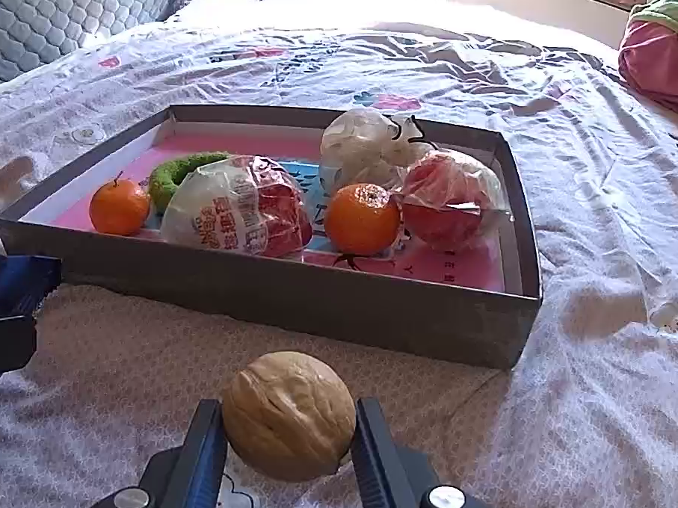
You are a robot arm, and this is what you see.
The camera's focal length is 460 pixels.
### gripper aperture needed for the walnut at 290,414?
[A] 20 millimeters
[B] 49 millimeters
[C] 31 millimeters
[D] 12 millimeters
[C] 31 millimeters

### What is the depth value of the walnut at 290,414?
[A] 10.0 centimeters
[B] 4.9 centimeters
[A] 10.0 centimeters

